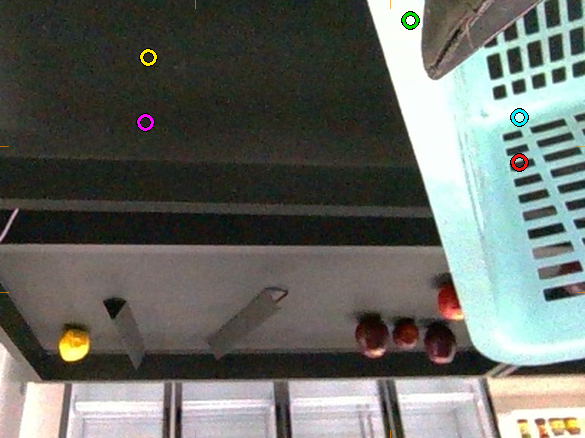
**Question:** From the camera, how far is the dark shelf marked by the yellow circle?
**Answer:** Maybe 61.8 centimetres.

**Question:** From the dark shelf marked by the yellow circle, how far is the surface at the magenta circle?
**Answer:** The distance is about 11.2 centimetres.

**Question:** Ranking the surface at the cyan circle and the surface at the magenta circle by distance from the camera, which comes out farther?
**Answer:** The surface at the magenta circle.

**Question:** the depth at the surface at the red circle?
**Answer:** It's 42.3 centimetres away.

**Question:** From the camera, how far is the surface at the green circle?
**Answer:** 19.4 centimetres.

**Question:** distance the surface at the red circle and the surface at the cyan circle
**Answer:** Estimated: 3.9 centimetres.

